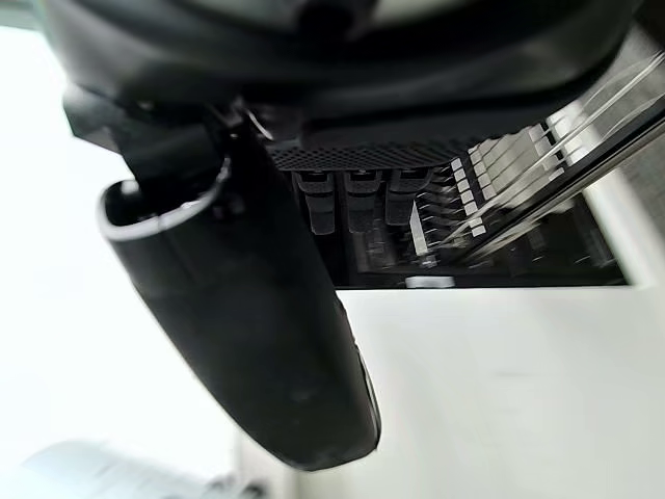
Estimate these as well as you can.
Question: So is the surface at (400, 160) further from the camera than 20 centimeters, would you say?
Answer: nope

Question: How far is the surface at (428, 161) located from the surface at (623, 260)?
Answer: approx. 67.9 centimeters

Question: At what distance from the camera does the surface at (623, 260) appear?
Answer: approx. 55.5 centimeters

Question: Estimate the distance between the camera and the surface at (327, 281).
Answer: approx. 6.9 centimeters

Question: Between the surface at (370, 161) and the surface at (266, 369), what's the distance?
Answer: approx. 5.4 centimeters

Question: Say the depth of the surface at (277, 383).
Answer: approx. 6.5 centimeters

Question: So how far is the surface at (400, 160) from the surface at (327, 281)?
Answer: approx. 3.6 centimeters

